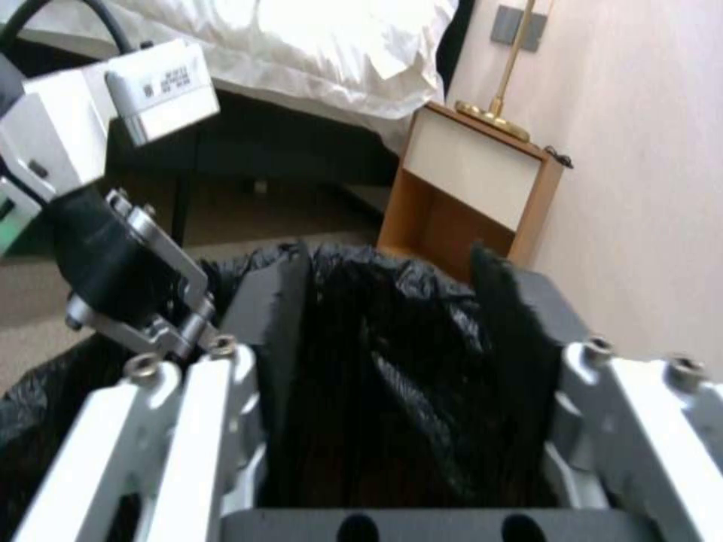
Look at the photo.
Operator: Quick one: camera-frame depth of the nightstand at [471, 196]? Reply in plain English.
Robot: It's roughly 98.0 centimetres from the lens.
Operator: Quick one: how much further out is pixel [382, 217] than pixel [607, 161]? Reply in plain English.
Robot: by 40.1 centimetres
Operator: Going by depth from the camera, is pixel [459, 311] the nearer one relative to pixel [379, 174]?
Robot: yes
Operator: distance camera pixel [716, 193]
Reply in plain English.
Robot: Its depth is about 99.3 centimetres.
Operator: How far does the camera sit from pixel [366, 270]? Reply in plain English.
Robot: Depth: 22.6 centimetres.
